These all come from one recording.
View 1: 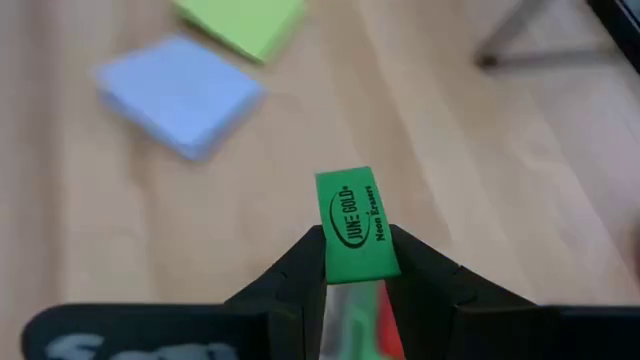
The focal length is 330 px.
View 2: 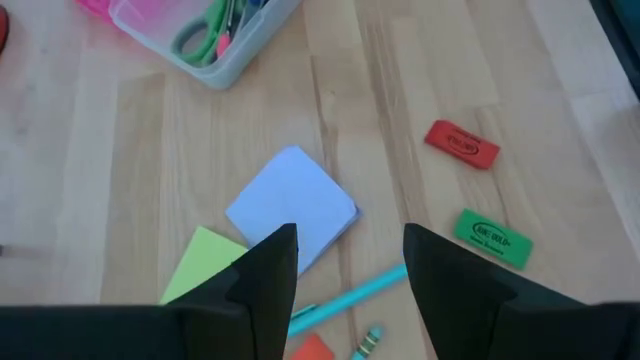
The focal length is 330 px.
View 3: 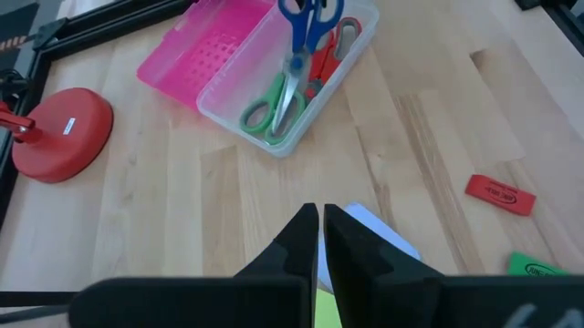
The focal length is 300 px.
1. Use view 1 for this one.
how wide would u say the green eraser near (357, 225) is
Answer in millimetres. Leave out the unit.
19
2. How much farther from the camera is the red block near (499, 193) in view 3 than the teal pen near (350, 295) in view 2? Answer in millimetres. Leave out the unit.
38
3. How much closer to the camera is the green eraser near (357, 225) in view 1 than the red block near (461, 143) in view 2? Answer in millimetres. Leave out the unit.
135
